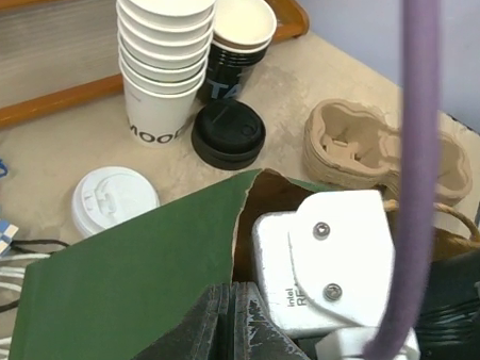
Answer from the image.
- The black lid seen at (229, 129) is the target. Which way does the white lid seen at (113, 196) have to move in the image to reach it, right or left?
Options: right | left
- right
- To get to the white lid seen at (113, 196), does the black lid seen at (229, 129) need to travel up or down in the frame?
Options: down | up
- down
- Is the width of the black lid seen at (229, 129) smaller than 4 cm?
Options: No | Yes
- No
